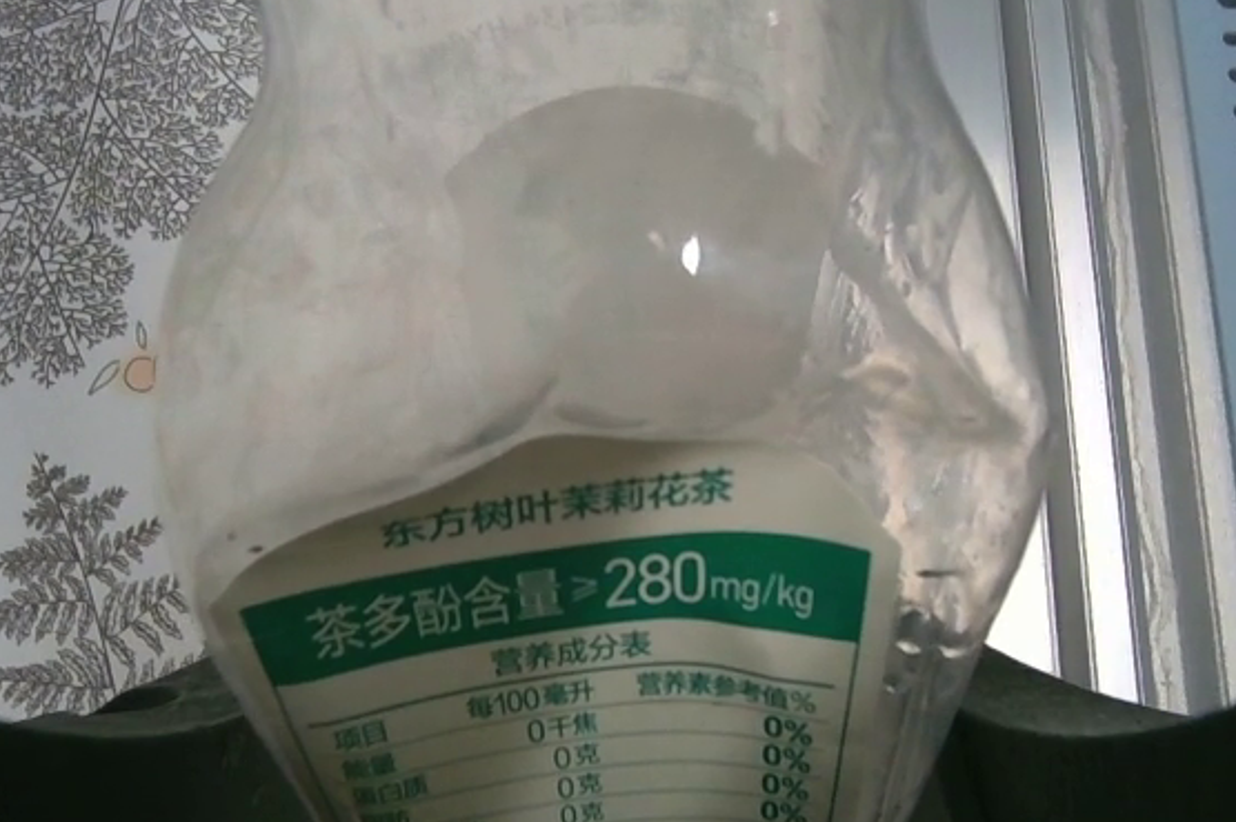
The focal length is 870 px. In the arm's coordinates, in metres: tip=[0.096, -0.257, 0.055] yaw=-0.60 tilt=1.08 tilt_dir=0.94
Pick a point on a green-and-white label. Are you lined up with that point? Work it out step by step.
Green-and-white label: pixel (570, 703)
Spot straight below the gripper: (616, 538)
Error right in the image ≈ -0.006 m
Error up in the image ≈ -0.019 m
Image right, in the arm's axes = (cos(yaw), sin(yaw)) = (cos(-0.60), sin(-0.60)) = (0.825, -0.565)
Image up, in the arm's axes = (-sin(yaw), cos(yaw)) = (0.565, 0.825)
Move = error right × image right + error up × image up = -0.006 × (0.825, -0.565) + (-0.019) × (0.565, 0.825) = (-0.016, -0.012) m
Goal = tip + move = (0.096, -0.257) + (-0.016, -0.012) = (0.080, -0.269) m
Distance to move = √((-0.016)² + (-0.012)²) = 0.02000 m
Lined up (within 0.02 m)? 0.02000 ≥ 0.02, so no
